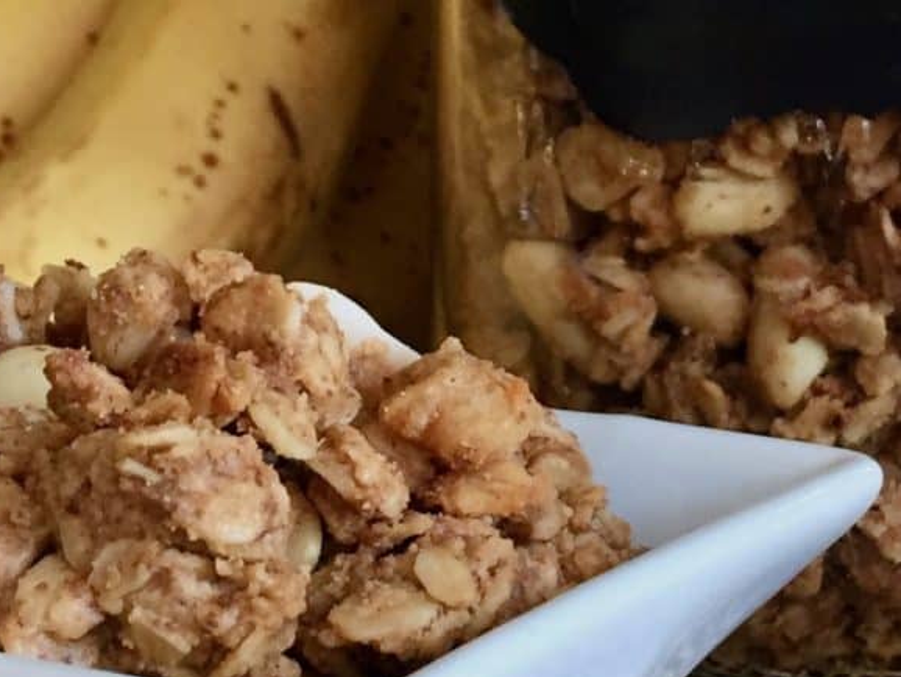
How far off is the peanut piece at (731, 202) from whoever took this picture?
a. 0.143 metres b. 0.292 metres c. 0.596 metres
b
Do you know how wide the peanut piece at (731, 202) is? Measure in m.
0.008 metres
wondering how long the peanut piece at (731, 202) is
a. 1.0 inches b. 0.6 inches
b
